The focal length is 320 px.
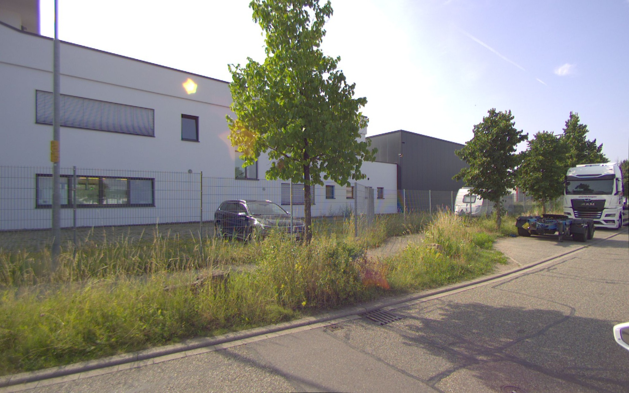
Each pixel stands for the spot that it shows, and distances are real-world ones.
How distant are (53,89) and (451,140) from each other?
135 ft

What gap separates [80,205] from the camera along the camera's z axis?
53.9ft

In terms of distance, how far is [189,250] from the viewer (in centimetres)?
791

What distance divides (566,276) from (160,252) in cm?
894

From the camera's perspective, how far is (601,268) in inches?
295

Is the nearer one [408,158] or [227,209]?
[227,209]

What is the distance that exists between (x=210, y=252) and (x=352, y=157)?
471 centimetres

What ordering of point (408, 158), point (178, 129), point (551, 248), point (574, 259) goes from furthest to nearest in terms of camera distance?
point (408, 158) > point (178, 129) > point (551, 248) > point (574, 259)

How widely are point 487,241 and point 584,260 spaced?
310cm

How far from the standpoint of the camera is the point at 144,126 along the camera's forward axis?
18.5 m

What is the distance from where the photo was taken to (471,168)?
612 inches

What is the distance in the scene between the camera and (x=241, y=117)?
16.2ft

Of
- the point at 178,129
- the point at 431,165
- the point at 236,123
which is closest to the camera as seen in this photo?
the point at 236,123

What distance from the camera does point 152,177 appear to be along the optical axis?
18.7m

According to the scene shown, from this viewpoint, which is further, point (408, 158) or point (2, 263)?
point (408, 158)

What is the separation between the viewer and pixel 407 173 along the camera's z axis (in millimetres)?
34252

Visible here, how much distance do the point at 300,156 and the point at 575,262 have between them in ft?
25.8

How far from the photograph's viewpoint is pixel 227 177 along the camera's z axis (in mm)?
21638

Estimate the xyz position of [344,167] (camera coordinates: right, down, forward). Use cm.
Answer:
(44, -49, 522)

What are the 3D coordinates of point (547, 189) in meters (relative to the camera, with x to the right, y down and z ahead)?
(14.73, -0.56, 20.61)

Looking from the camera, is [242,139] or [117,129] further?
[117,129]

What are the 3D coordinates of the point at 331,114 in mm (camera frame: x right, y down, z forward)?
(226, -1290, 5142)

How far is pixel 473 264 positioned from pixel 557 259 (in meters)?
3.25
